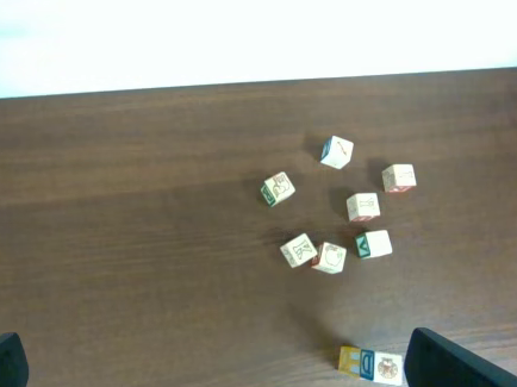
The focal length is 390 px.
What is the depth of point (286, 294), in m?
0.491
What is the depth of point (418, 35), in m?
0.517
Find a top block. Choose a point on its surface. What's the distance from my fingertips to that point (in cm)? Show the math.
Where the fingertips would meet: pixel (215, 352), depth: about 9.5 cm
Top block: pixel (338, 148), depth: about 52.0 cm
Forward = object depth - fingertip depth = 52.0 - 9.5 = 42.5 cm
Right of the fingertips: about 16.2 cm
Down from the fingertips: about -12.4 cm
Total distance = sqrt(forward^2 + right^2 + down^2) = sqrt(42.5^2 + 16.2^2 + (-12.4)^2) = 47.1 cm
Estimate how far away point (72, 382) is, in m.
0.430
